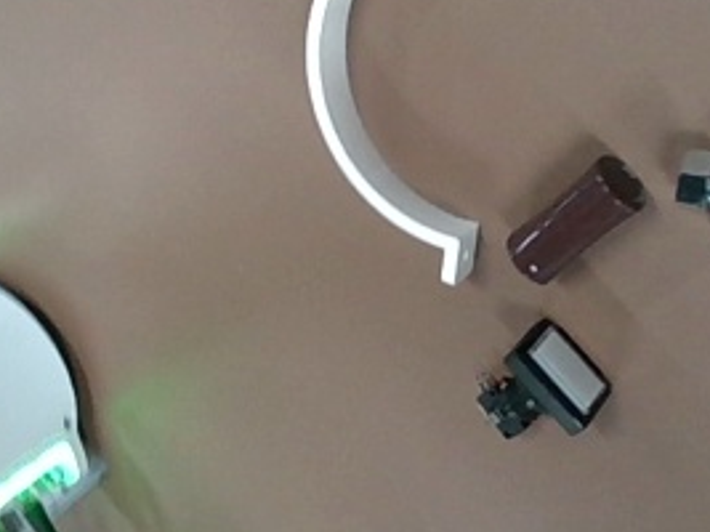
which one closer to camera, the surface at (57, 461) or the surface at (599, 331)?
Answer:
The surface at (599, 331).
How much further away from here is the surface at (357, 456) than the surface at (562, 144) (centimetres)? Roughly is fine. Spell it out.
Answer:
Fourteen centimetres.
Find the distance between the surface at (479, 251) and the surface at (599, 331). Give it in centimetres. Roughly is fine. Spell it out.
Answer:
Seven centimetres.
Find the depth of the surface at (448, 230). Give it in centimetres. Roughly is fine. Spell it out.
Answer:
Fifty centimetres.
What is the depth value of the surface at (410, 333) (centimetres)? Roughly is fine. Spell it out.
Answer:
Fifty-five centimetres.
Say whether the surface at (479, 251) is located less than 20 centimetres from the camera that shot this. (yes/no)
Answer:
No.
